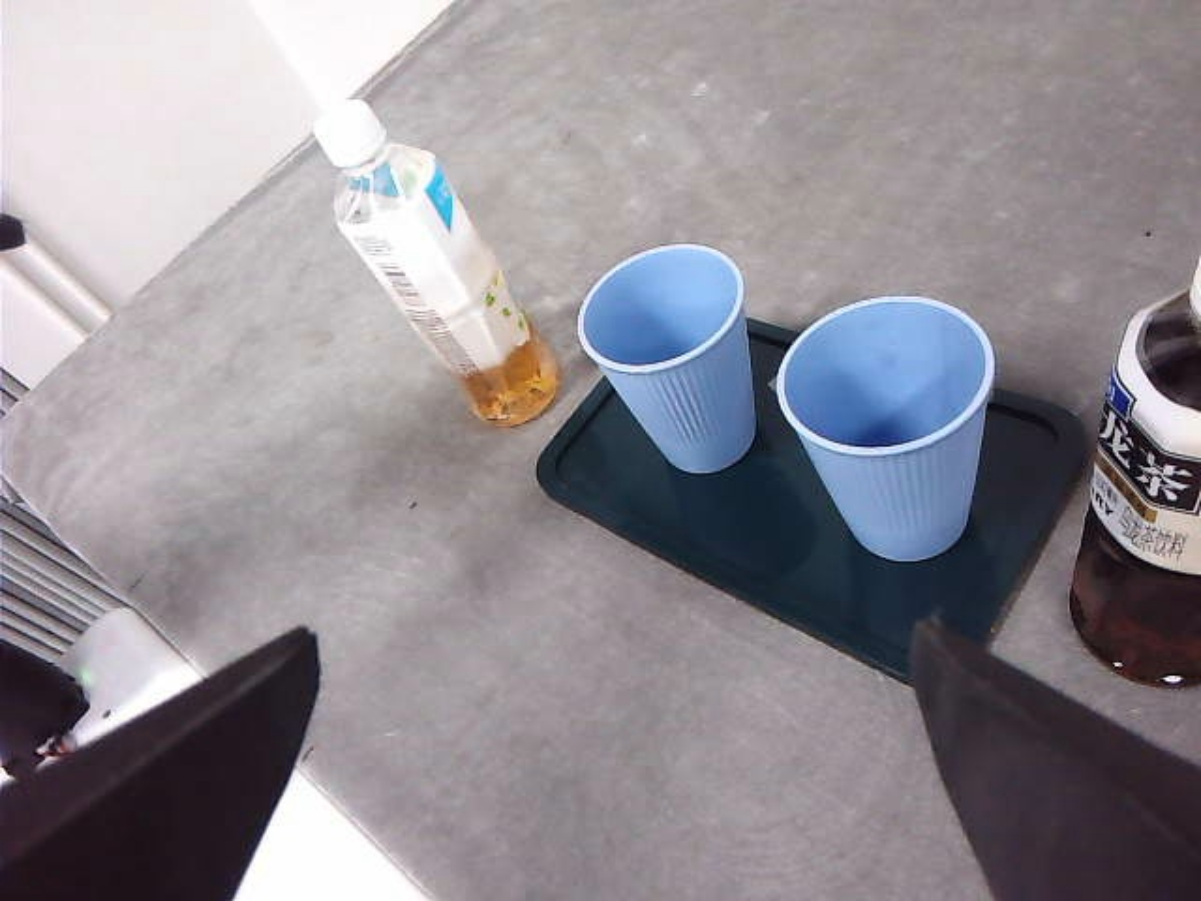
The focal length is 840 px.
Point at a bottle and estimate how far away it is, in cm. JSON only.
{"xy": [398, 211], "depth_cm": 42.7}
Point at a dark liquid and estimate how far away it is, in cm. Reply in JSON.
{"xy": [1136, 610], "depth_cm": 30.8}
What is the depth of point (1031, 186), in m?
0.521
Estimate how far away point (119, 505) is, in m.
0.639
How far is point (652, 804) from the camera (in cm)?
38.1
